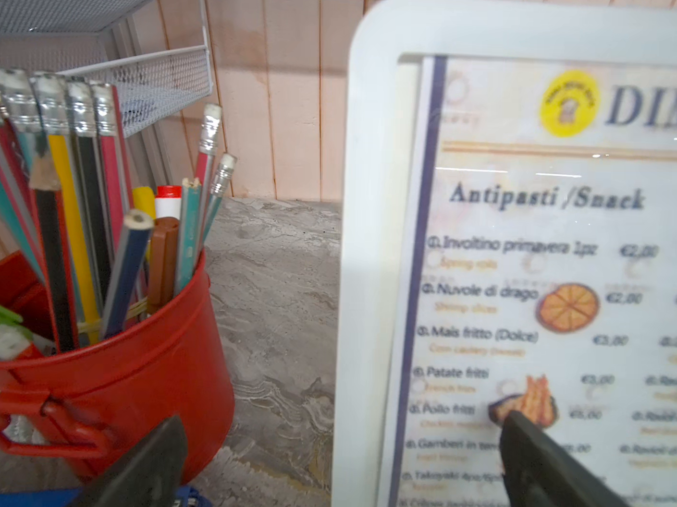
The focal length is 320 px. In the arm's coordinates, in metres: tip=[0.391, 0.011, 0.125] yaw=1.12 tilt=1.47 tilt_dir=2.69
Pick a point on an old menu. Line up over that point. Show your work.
Old menu: at (587, 298)
Spot straight below the gripper: (341, 426)
Gap right in the image ≈ 0.065 m
Gap up in the image ≈ 0.011 m
Image right, in the arm's axes = (cos(yaw), sin(yaw)) = (cos(1.12), sin(1.12)) = (0.436, 0.900)
Image up, in the arm's axes = (-sin(yaw), cos(yaw)) = (-0.900, 0.436)
Move = gap right * image right + gap up * image up = 0.065 * (0.436, 0.900) + 0.011 * (-0.900, 0.436) = (0.018, 0.063) m
New position = tip + move = (0.391, 0.011) + (0.018, 0.063) = (0.409, 0.074) m
Length of the move = sqrt(0.018^2 + 0.063^2) = 0.066 m
Lined up already (within 0.02 m)? 0.066 >= 0.02, so no
